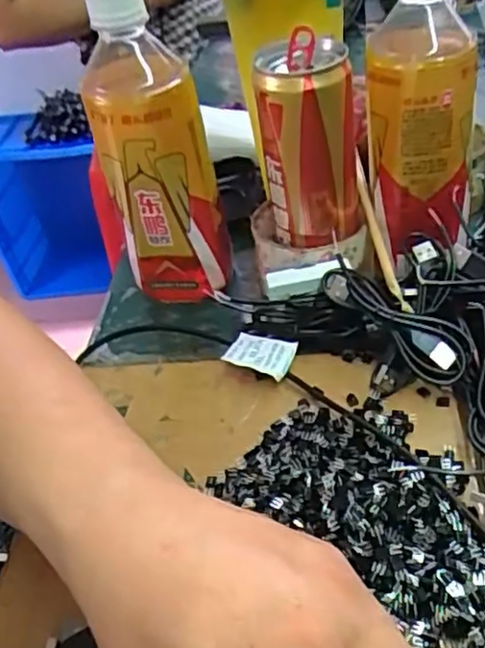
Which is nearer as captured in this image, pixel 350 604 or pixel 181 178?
pixel 350 604

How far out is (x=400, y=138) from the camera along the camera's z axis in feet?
1.335

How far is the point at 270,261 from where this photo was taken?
1.461ft

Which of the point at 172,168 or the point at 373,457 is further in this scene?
the point at 172,168

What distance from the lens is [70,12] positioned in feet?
4.017

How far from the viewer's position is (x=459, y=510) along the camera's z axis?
288 millimetres

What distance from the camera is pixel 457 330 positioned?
1.169ft

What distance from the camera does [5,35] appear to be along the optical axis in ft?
4.088

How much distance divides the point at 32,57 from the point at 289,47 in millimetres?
1458

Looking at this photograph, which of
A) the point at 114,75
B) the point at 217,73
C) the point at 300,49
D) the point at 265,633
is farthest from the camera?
the point at 217,73

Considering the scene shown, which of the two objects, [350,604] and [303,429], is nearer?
[350,604]

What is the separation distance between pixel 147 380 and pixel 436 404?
7.23 inches

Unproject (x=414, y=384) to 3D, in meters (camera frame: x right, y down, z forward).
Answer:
(0.103, 0.037, 0.372)

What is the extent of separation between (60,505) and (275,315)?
0.767 feet

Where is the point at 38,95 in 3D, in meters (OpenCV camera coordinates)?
(-0.470, -0.516, 1.763)

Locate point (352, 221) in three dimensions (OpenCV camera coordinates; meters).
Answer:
(0.078, -0.066, 0.454)

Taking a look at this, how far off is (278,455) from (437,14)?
26.9 cm

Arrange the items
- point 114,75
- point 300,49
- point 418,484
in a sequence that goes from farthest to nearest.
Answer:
point 114,75, point 300,49, point 418,484

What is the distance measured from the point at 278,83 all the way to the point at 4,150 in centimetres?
157.3

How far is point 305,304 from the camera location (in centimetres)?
41.6

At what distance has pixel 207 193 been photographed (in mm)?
454

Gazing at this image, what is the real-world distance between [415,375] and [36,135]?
1604 millimetres

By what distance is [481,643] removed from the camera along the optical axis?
9.30 inches
